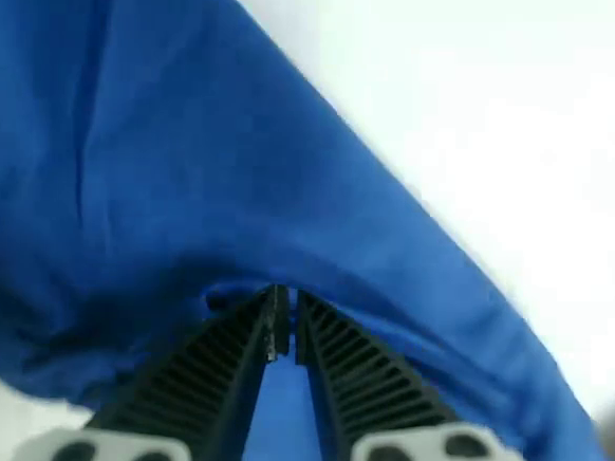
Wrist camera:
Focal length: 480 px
Seen from the camera, the spot at x=30, y=222 lies at a depth of 13.9 cm.
Between the spot at x=161, y=272 and the spot at x=450, y=426, the more distant from the lens is the spot at x=161, y=272.
The distance of the spot at x=30, y=222 from the spot at x=450, y=426 is about 12.5 cm.
From the viewpoint of this photo, the spot at x=117, y=323 is 15.1 cm away.
In camera coordinates, the spot at x=430, y=134 has a depth of 14.7 cm.
